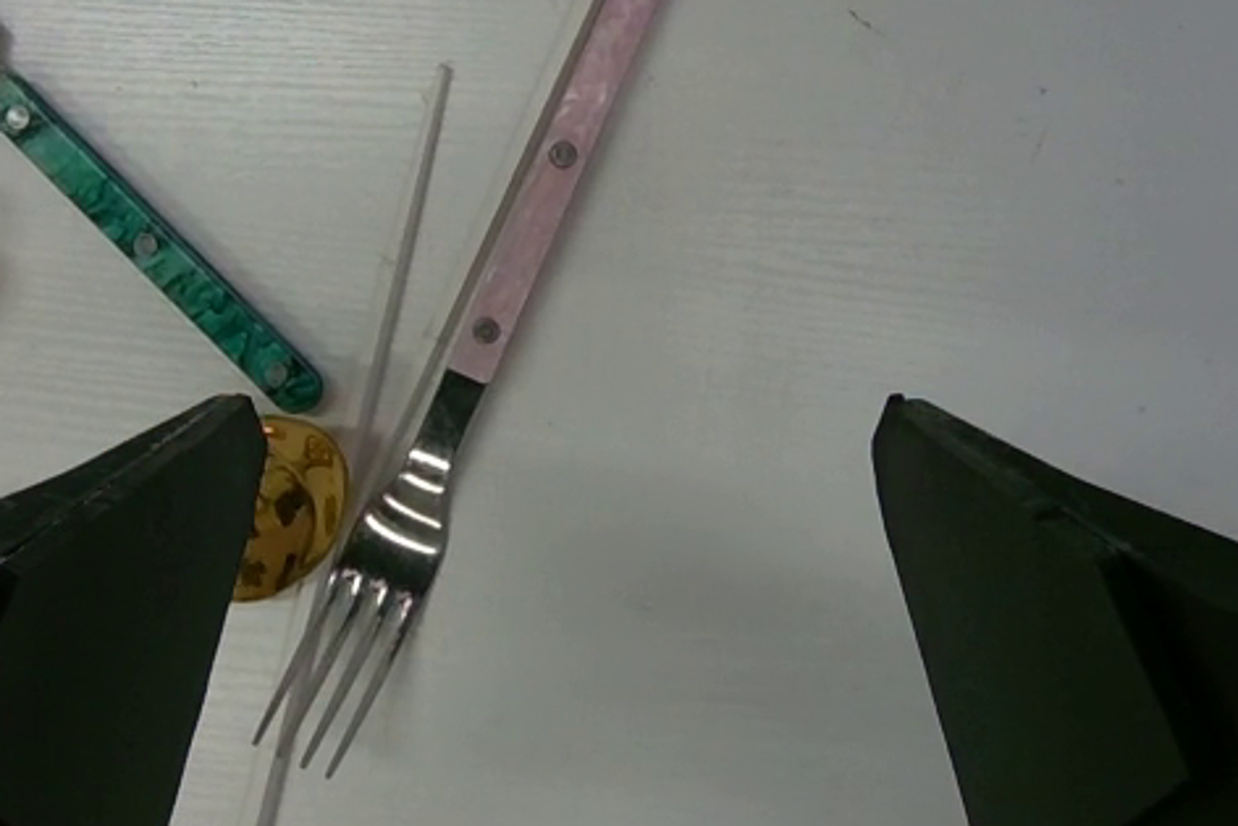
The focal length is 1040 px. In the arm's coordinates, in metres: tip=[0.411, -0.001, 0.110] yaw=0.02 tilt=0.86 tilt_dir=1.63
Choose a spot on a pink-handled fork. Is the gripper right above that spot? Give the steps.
Pink-handled fork: at (557, 163)
Going straight down, the gripper lands at: (585, 361)
Gap right in the picture ≈ -0.006 m
Gap up in the picture ≈ 0.049 m
Picture right, in the arm's axes = (cos(yaw), sin(yaw)) = (cos(0.02), sin(0.02)) = (1.000, 0.020)
Picture up, in the arm's axes = (-sin(yaw), cos(yaw)) = (-0.020, 1.000)
Move = gap right × picture right + gap up × picture up = -0.006 × (1.000, 0.020) + 0.049 × (-0.020, 1.000) = (-0.007, 0.049) m
New position = tip + move = (0.411, -0.001) + (-0.007, 0.049) = (0.404, 0.048) m
Length of the move = √((-0.007)² + 0.049²) = 0.049 m
Lined up (within 0.02 m)? 0.049 ≥ 0.02, so no
